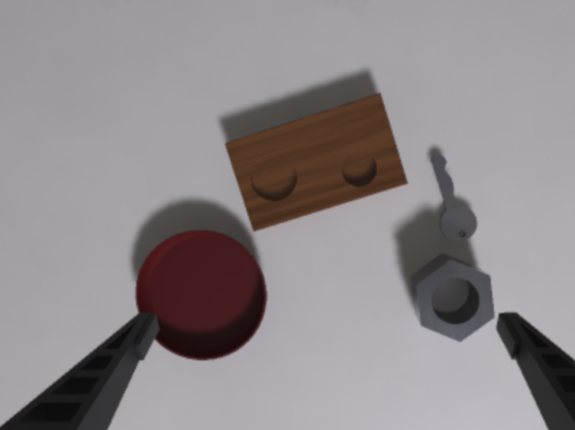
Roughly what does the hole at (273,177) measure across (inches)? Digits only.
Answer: 1.0
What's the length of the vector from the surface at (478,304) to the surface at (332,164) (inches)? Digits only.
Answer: 4.2
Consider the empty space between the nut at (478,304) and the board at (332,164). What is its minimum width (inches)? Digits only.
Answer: 1.7
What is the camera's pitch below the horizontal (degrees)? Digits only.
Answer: 81
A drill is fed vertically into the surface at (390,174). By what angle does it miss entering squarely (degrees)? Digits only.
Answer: 0
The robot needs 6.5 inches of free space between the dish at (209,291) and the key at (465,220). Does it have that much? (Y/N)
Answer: N
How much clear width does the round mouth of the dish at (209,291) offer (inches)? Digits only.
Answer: 2.8
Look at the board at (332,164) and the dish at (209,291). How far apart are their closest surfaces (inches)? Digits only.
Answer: 0.4
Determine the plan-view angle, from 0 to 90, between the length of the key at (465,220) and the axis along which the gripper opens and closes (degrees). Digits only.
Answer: 81
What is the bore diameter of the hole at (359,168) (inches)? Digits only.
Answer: 0.7
